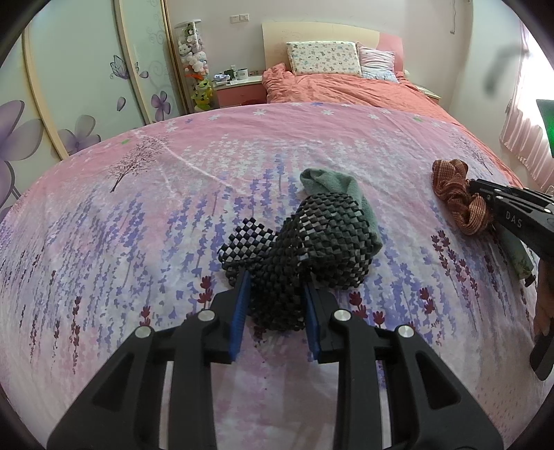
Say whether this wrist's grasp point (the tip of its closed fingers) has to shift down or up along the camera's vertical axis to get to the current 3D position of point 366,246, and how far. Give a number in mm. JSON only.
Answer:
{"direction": "up", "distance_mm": 24}

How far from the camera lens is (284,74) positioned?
1.39 metres

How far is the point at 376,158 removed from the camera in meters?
0.21

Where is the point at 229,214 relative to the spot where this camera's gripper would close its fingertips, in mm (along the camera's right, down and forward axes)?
(-37, -44, 37)

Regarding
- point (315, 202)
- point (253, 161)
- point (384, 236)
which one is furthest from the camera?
point (253, 161)

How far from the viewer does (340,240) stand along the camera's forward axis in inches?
4.06

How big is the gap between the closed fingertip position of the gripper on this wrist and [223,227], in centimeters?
6.0

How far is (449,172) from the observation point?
0.16 metres

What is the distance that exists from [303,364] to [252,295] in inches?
1.88

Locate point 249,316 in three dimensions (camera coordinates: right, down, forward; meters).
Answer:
(-0.015, 0.053, 0.115)

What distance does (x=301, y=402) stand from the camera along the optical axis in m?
0.08

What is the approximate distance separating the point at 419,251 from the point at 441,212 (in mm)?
62

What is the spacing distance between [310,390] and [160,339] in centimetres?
7.9

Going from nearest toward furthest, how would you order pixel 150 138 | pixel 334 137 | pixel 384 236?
1. pixel 384 236
2. pixel 334 137
3. pixel 150 138

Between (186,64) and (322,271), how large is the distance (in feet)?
6.97

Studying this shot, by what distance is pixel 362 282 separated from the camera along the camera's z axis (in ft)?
0.38

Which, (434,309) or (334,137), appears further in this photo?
(334,137)

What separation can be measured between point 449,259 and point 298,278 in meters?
0.13

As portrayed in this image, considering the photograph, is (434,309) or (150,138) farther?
(150,138)

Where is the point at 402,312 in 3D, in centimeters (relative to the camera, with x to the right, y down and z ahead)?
(7.8, 5.4, 10.7)

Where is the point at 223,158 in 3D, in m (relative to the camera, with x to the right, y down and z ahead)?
(-0.058, -0.075, 0.222)

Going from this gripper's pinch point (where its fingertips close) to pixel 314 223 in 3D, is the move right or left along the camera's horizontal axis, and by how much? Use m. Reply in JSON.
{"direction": "right", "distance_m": 0.020}

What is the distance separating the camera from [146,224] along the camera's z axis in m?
0.17

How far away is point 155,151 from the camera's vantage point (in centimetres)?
25.3

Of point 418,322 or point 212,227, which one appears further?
point 212,227

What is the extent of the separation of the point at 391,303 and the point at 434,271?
0.05 meters

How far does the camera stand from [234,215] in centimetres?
16.7
